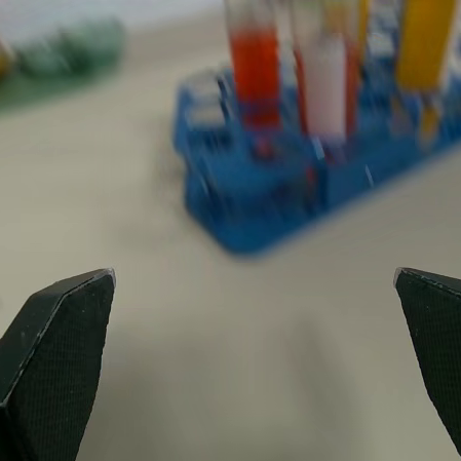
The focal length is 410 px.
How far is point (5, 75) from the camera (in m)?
0.500
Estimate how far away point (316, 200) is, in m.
0.219
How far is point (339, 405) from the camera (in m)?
0.128
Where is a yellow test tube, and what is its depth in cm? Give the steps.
Location: (428, 20)
Edges: (400, 42), (449, 48)
Span in the image = sqrt((449 - 400)^2 + (48 - 42)^2) = 49 px
True span: about 2.4 cm
Distance from the camera = focal length * true span / span in the image = 410 * 2.4 / 49 = 20.1 cm
